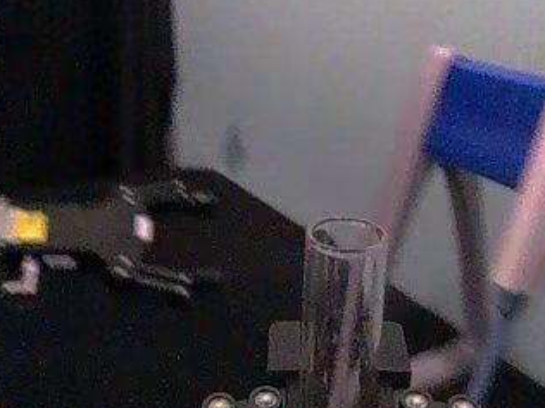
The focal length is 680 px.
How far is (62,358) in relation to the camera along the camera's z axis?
588 millimetres

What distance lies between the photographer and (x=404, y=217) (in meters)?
0.477

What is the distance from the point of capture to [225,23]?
93.2cm

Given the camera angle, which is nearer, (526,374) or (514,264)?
(514,264)

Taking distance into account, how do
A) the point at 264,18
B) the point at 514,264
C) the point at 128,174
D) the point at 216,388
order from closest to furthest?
the point at 514,264 < the point at 216,388 < the point at 264,18 < the point at 128,174

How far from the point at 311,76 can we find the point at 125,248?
1.247 feet

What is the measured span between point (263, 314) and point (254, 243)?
6.10 inches

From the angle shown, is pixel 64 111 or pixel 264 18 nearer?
pixel 264 18

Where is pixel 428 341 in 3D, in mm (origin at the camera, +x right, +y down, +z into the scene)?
(140, 122, 618)

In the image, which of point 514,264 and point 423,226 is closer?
point 514,264

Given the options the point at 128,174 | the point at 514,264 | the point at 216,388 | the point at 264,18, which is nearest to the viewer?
the point at 514,264

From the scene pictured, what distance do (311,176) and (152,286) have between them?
0.384 m

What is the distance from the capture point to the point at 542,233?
0.353m

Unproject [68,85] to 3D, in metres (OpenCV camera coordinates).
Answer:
(-0.323, -0.190, 1.078)

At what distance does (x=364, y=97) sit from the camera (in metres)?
0.708

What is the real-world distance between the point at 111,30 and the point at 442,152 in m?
0.766

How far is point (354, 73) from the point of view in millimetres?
714

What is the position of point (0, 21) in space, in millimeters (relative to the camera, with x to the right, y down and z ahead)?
(-400, -270, 994)

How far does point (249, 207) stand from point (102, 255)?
436 millimetres

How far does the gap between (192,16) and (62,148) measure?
0.306m

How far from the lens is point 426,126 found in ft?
1.496

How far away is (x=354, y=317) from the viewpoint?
14.0 centimetres

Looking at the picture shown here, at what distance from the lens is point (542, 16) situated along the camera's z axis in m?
0.499
